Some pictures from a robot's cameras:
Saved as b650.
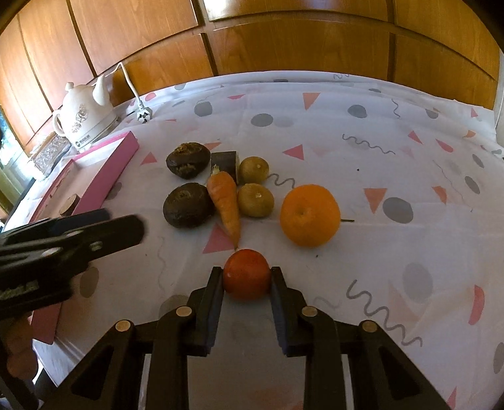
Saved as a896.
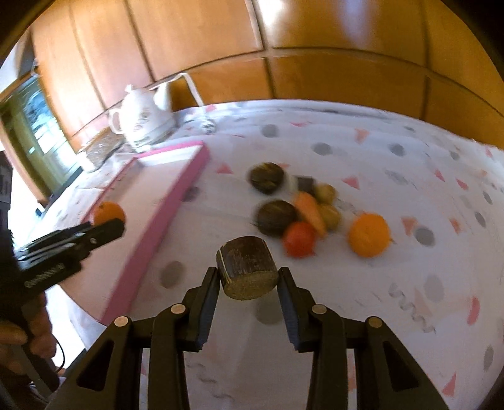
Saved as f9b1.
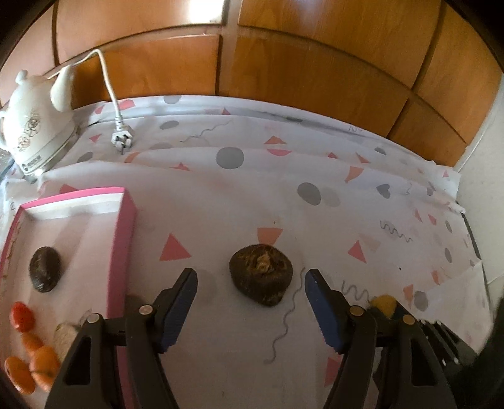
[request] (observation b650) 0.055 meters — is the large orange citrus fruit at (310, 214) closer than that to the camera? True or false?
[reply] false
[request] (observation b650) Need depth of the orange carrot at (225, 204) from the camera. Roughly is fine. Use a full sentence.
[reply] From the look of it, the orange carrot at (225, 204) is 0.15 meters from the camera.
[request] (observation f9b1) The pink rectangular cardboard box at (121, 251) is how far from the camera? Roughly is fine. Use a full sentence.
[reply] The pink rectangular cardboard box at (121, 251) appears at a camera distance of 0.12 meters.
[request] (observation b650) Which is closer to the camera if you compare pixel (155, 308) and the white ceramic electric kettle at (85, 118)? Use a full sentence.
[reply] Out of pixel (155, 308) and the white ceramic electric kettle at (85, 118), closest to the camera is pixel (155, 308).
